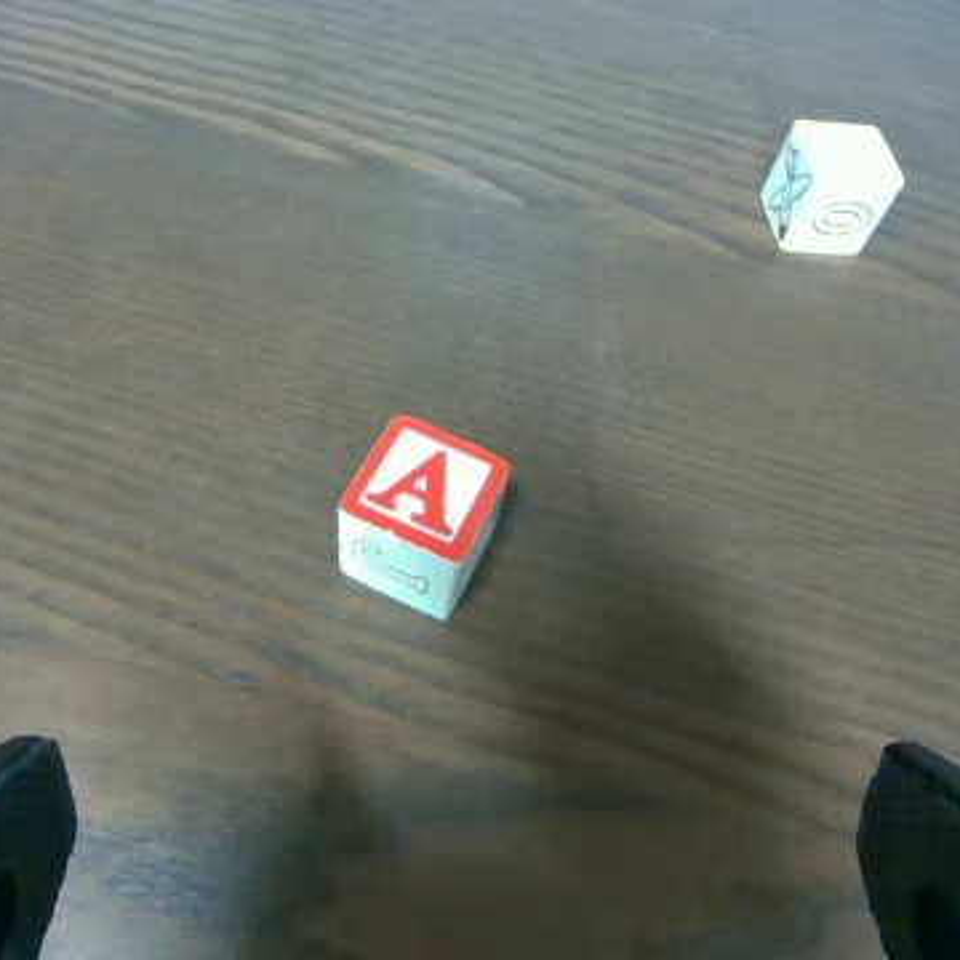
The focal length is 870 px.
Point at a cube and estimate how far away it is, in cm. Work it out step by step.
Position in the image: (420, 505)
Opposite edges: (381, 589), (456, 439)
Apparent size = sqrt((456 - 381)^2 + (589 - 439)^2) = 168 px
Physical size: about 3.9 cm
Distance = focal length * physical size / apparent size = 870 * 3.9 / 168 = 20.2 cm
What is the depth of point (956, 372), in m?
0.270
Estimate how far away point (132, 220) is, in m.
0.267
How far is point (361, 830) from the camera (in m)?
0.180
